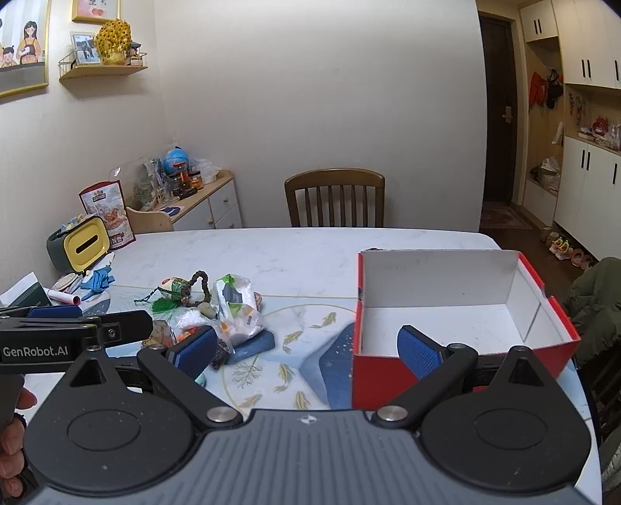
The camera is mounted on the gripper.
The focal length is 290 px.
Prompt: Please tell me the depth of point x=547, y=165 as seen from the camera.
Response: Roughly 193.2 cm.

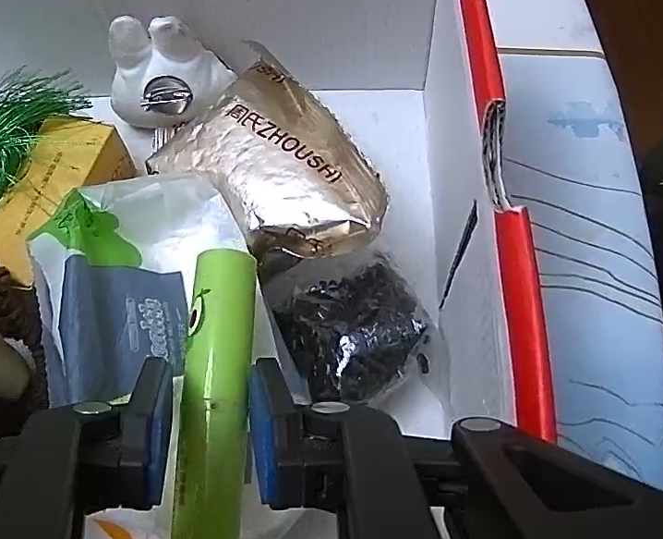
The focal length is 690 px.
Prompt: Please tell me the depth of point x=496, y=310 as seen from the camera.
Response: Roughly 14.9 cm.

